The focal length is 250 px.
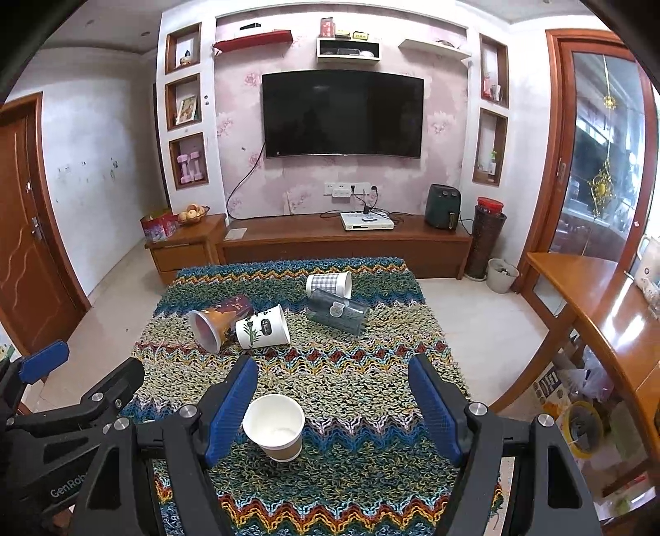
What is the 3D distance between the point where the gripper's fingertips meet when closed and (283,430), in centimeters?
28.4

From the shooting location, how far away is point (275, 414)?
1.045 feet

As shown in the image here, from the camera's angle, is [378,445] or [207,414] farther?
[378,445]

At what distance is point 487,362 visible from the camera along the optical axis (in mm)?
1259

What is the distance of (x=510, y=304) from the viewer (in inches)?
65.59

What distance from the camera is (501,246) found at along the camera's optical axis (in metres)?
1.945

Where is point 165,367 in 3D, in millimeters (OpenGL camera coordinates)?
(-346, -159, -423)

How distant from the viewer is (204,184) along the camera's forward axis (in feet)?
5.306

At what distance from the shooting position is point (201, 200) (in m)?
1.679

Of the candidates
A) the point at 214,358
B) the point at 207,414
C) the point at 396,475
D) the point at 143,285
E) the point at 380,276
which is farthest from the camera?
the point at 143,285

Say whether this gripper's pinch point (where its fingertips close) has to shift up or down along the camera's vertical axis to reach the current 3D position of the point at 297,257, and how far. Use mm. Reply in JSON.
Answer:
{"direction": "up", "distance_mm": 258}

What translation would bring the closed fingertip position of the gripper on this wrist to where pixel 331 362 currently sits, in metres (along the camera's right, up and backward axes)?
(-0.005, -0.096, -0.329)

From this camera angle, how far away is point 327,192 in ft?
6.146

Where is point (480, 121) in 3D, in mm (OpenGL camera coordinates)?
(1195, 1376, -1463)

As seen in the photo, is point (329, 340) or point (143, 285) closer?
point (329, 340)

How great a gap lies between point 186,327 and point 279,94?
167.0 centimetres

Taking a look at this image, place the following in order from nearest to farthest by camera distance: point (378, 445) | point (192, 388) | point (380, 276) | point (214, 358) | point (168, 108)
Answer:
point (378, 445) → point (192, 388) → point (214, 358) → point (380, 276) → point (168, 108)

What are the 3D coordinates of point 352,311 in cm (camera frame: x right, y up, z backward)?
(3.7, -3.9, -48.3)

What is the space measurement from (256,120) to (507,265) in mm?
2290

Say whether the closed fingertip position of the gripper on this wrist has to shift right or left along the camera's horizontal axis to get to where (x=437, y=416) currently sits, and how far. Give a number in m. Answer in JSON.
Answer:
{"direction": "right", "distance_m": 0.039}

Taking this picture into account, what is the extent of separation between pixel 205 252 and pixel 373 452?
154.8 cm

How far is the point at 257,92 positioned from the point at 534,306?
268.5 cm

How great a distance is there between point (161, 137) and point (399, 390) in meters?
2.119

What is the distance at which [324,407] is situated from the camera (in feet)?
1.251

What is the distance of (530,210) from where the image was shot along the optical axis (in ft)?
4.949

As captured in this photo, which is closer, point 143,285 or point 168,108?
point 168,108

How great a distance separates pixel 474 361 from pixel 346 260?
106.6 cm
